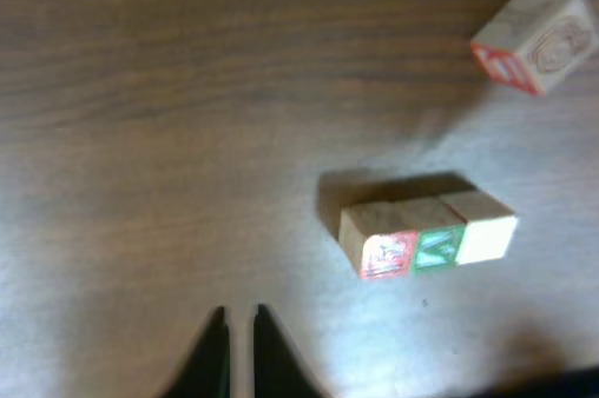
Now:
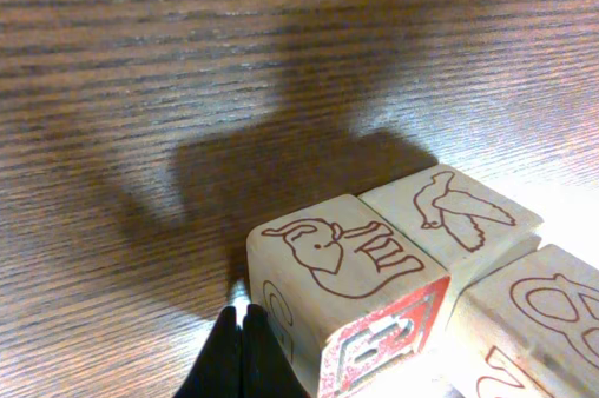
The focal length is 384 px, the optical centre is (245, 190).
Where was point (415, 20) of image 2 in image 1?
[419, 124]
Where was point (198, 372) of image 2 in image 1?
on the gripper
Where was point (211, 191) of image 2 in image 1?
[335, 182]
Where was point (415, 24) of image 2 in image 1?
[419, 126]
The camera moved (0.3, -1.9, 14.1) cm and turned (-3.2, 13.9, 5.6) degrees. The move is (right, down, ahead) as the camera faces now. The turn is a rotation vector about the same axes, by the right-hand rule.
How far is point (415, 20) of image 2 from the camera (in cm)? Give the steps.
In image 1: (419, 124)
Lens distortion: small
Without the rotation = (419, 124) rotated by (3.2, -13.9, -5.6) degrees = (310, 96)
Parallax in x = 310 - 415 = -105 px
Pixels from centre = 310 - 245 = 65 px
Depth = (focal length * move right - pixels from centre * move ahead) / parallax = (384 * 0.3 - 65 * 14.1) / (-105) = (115.2 - 916.5) / (-105) = -801.3 / (-105) = 7.6 cm
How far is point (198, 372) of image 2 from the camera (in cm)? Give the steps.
In image 1: it moves with the camera, so can't triangulate
Estimated depth ≈ 6.5 cm
